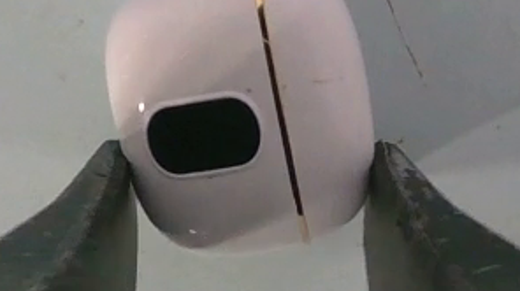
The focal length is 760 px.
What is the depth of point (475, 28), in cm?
14.4
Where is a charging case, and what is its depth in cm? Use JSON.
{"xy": [239, 104], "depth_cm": 12.3}
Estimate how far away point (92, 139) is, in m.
0.152
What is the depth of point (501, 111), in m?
0.148
